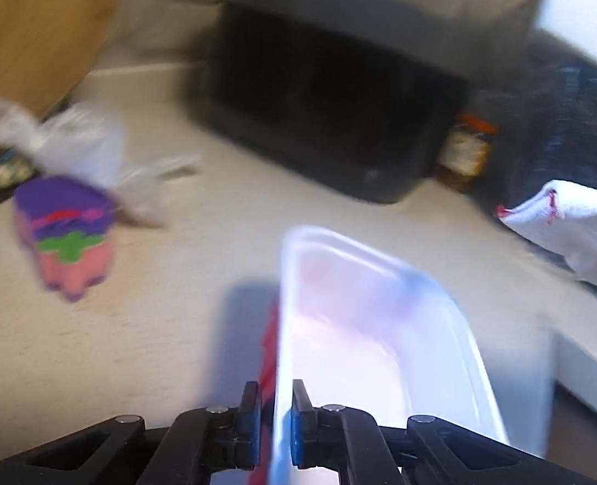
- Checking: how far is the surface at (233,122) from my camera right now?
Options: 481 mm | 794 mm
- 481 mm
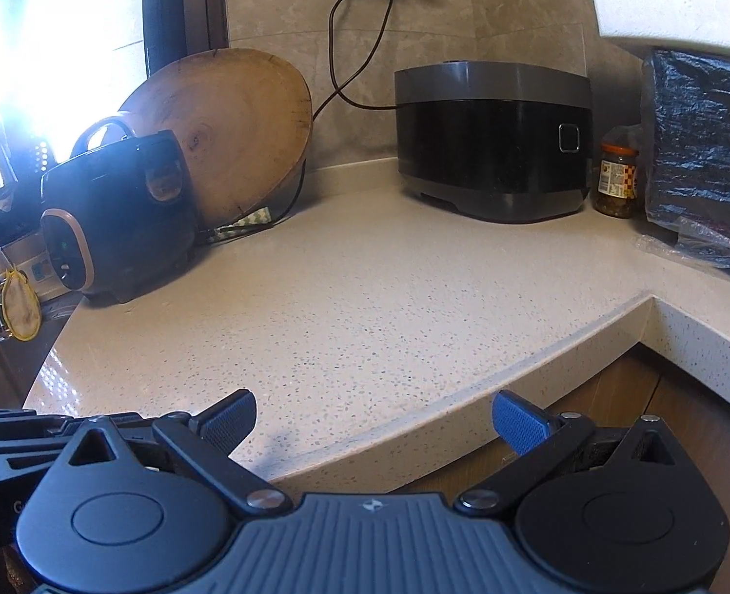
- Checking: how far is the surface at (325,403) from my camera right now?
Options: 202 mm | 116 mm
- 202 mm
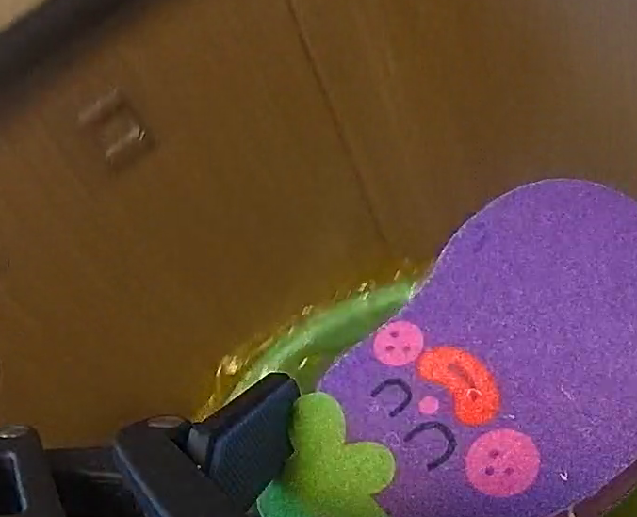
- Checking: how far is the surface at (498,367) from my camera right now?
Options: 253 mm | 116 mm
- 116 mm
